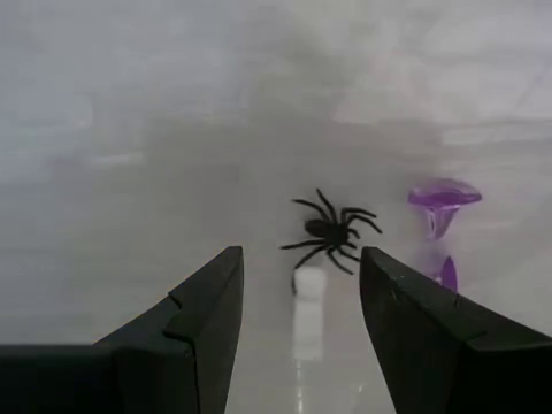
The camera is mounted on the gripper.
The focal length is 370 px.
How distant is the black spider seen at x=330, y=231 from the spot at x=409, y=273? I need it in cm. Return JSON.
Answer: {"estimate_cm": 5.2}
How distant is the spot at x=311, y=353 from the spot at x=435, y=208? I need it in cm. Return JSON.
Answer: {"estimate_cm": 7.7}
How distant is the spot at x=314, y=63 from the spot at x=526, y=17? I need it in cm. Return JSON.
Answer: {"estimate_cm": 6.6}
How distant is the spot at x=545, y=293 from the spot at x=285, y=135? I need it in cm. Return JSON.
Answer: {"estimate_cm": 11.9}
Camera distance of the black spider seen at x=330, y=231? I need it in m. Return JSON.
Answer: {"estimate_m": 0.139}
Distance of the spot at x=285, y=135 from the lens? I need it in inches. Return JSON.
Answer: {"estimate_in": 5.0}
